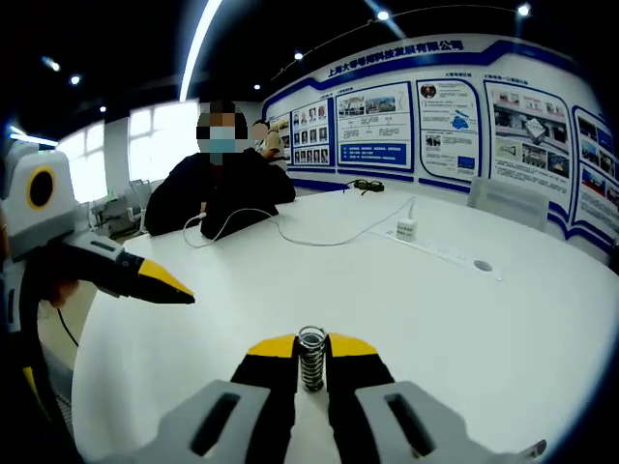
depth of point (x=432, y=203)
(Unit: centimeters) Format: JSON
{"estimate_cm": 73.4}
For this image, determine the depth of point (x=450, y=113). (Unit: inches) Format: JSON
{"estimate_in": 53.3}
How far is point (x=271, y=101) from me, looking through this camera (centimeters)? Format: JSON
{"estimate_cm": 367.2}
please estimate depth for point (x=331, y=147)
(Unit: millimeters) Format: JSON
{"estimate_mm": 2801}
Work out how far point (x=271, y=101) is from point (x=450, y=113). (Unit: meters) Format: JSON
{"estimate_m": 3.709}
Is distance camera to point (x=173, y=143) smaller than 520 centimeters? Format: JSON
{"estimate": true}
